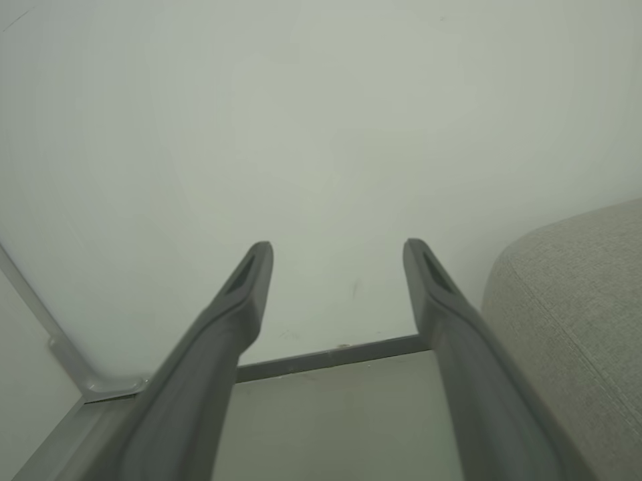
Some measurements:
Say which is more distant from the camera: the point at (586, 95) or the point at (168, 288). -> point at (168, 288)
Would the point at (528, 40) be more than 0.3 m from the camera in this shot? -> yes
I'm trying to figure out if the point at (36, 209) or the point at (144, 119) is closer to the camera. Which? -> point at (144, 119)
